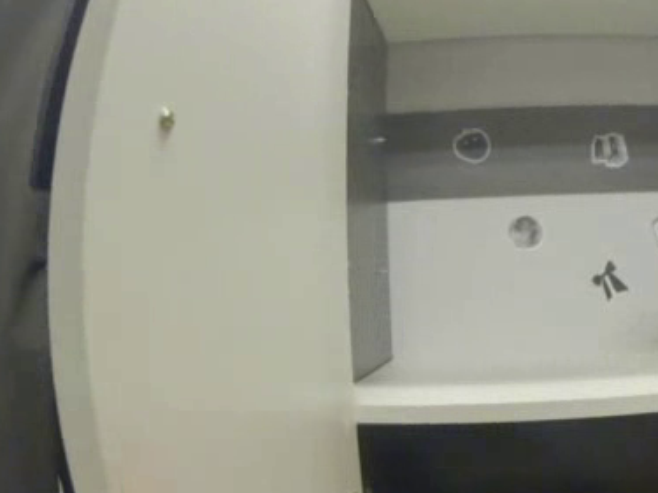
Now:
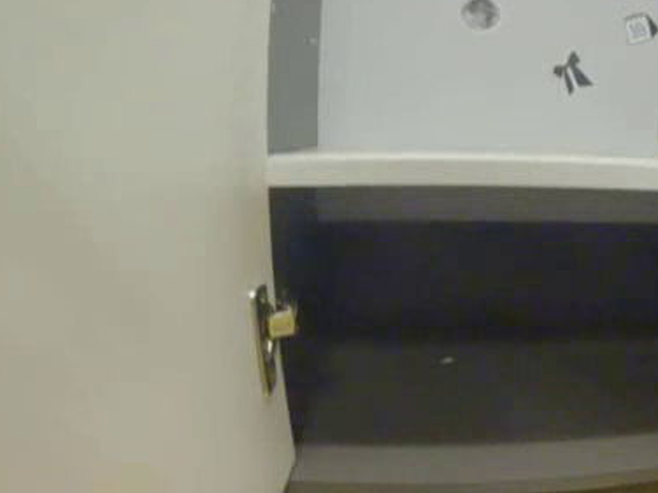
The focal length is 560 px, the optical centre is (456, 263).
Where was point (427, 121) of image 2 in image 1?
[487, 327]
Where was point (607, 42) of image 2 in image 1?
[639, 248]
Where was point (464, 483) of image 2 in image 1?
out of view
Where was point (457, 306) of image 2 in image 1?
[518, 481]
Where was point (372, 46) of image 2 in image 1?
[434, 269]
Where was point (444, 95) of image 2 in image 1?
[500, 303]
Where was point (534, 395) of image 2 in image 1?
out of view
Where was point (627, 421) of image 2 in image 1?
out of view
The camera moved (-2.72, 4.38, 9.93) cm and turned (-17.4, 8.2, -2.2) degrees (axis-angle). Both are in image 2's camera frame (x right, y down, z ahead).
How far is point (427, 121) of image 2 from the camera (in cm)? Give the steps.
Match in image 1: (487, 327)
Lens distortion: too large to triangulate
Depth by eye ≈ 52.1 cm
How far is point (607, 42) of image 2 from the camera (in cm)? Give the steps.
Match in image 1: (639, 248)
Lens distortion: too large to triangulate
Depth by eye ≈ 50.7 cm
